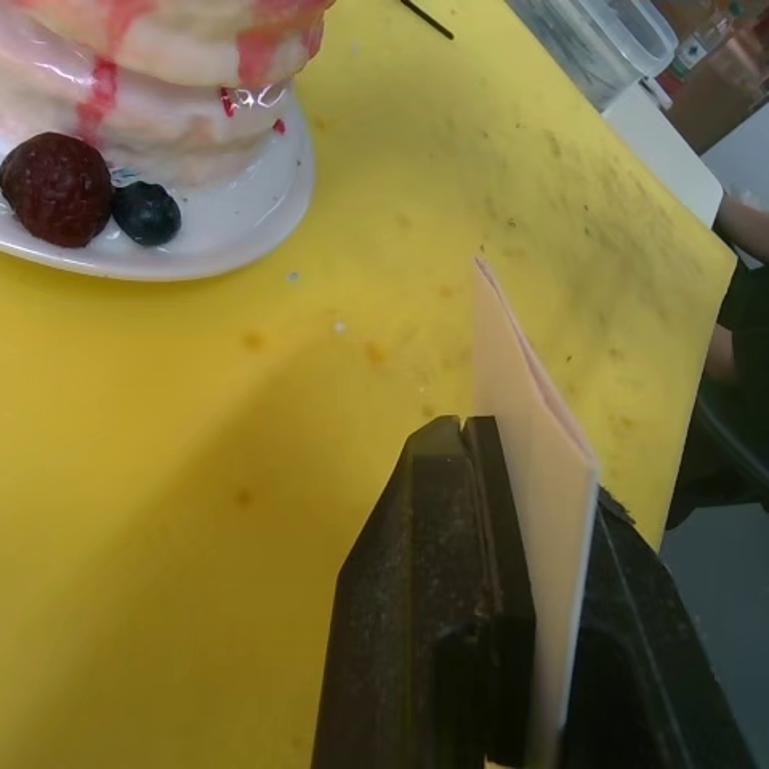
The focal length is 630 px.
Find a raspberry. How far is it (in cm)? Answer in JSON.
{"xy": [53, 180], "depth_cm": 10.9}
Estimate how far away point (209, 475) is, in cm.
12.5
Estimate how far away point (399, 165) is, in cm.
22.6
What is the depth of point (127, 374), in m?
0.125
